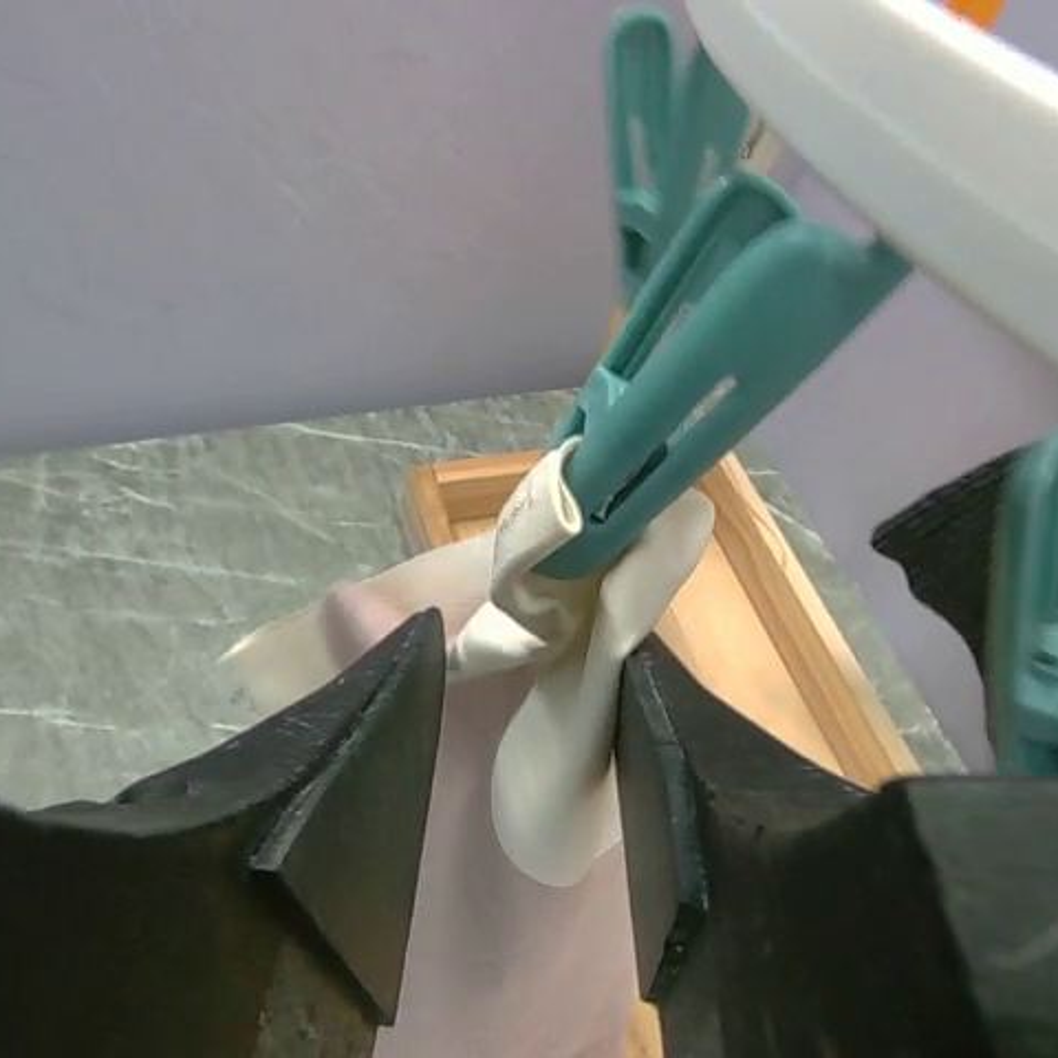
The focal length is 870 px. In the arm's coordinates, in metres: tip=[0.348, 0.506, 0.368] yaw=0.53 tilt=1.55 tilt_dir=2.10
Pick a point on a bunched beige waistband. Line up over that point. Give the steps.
Bunched beige waistband: pixel (549, 750)
Going straight down, the gripper lands at: (523, 630)
Offset right in the image ≈ 0.006 m
Offset up in the image ≈ -0.020 m
Image right, in the arm's axes = (cos(yaw), sin(yaw)) = (cos(0.53), sin(0.53)) = (0.863, 0.506)
Image up, in the arm's axes = (-sin(yaw), cos(yaw)) = (-0.506, 0.863)
Move = offset right × image right + offset up × image up = 0.006 × (0.863, 0.506) + (-0.020) × (-0.506, 0.863) = (0.015, -0.014) m
New position = tip + move = (0.348, 0.506) + (0.015, -0.014) = (0.363, 0.492) m
Length of the move = √(0.015² + (-0.014)²) = 0.021 m
Already lined up (within 0.02 m)? 0.021 ≥ 0.02, so no
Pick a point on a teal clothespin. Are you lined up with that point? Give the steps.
Teal clothespin: pixel (682, 375)
Going straight down, the gripper lands at: (523, 630)
Offset right in the image ≈ 0.005 m
Offset up in the image ≈ -0.003 m
Image right, in the arm's axes = (cos(yaw), sin(yaw)) = (cos(0.53), sin(0.53)) = (0.863, 0.506)
Image up, in the arm's axes = (-sin(yaw), cos(yaw)) = (-0.506, 0.863)
Move = offset right × image right + offset up × image up = 0.005 × (0.863, 0.506) + (-0.003) × (-0.506, 0.863) = (0.006, 0.000) m
New position = tip + move = (0.348, 0.506) + (0.006, 0.000) = (0.354, 0.506) m
Length of the move = √(0.006² + 0.000²) = 0.006 m
Lined up (within 0.02 m)? 0.006 < 0.02, so yes
